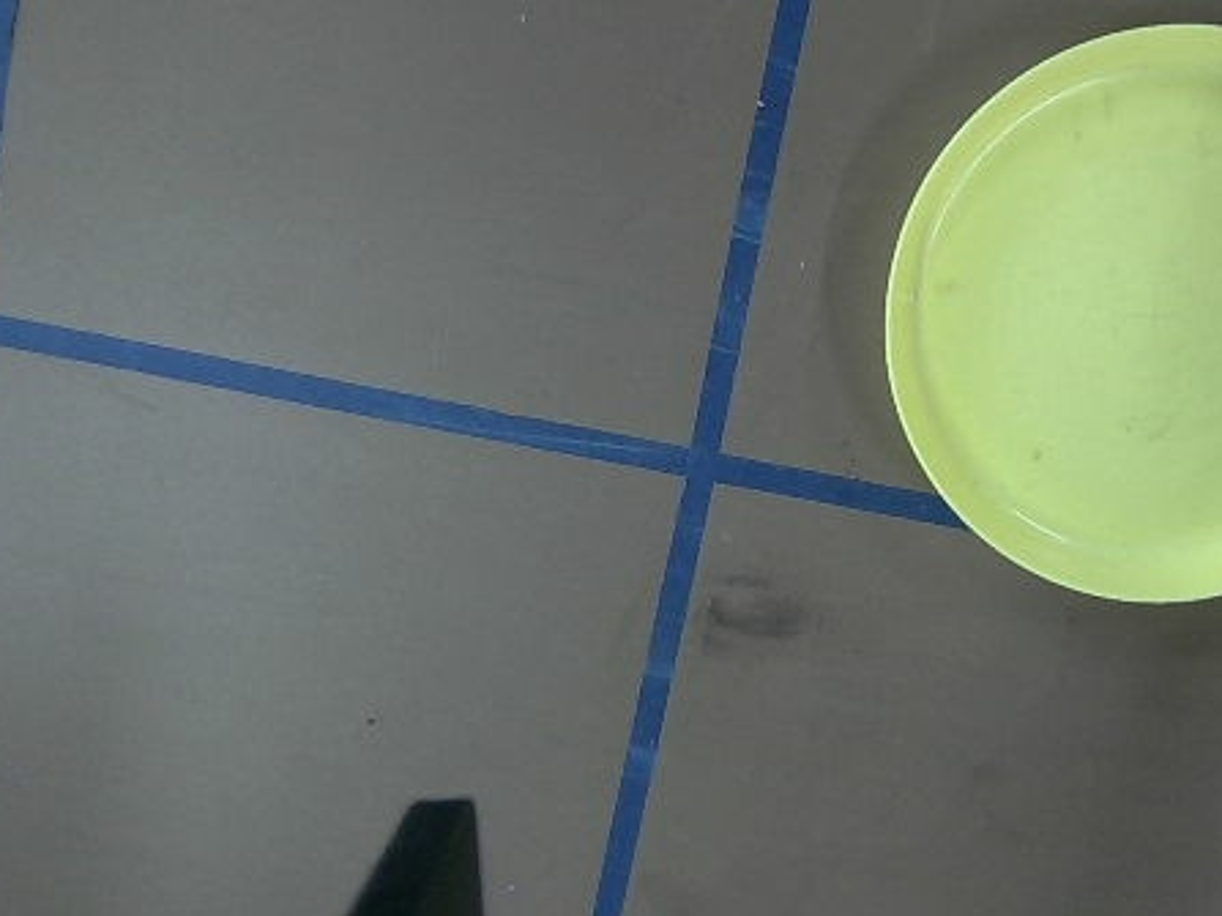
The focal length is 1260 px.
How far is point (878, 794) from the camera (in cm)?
44.1
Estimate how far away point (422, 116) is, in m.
0.403
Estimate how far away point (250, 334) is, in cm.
41.1
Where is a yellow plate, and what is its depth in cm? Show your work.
Location: (1176, 280)
Endpoints: (1171, 25), (1171, 600)
Span in pixels = 600 - 25 = 575 px
Real span: about 18.6 cm
Distance = focal length * real span / span in pixels = 1260 * 18.6 / 575 = 40.8 cm
